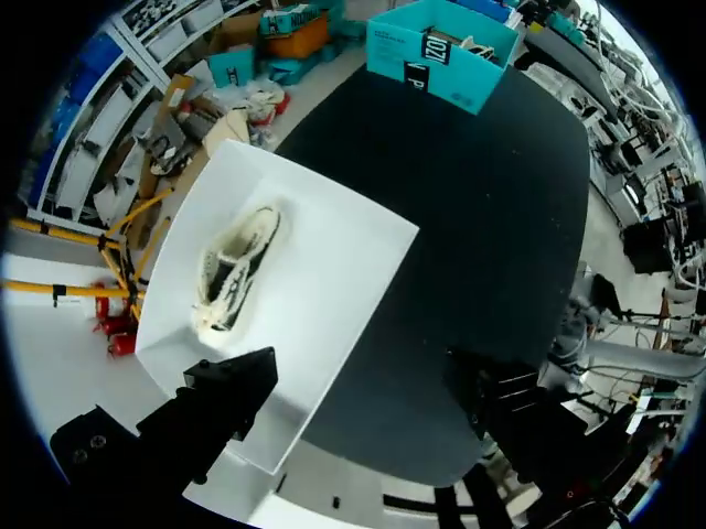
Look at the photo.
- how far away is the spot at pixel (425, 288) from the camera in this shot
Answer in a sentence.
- Measured from the camera, the spot at pixel (425, 288) is 372 mm away.
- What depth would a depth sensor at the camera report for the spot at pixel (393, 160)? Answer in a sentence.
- The camera sees the spot at pixel (393, 160) at a depth of 390 mm.
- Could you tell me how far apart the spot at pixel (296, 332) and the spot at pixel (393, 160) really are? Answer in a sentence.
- The direct distance between the spot at pixel (296, 332) and the spot at pixel (393, 160) works out to 344 mm.
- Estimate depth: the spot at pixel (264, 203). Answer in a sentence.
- The scene depth at the spot at pixel (264, 203) is 374 mm.
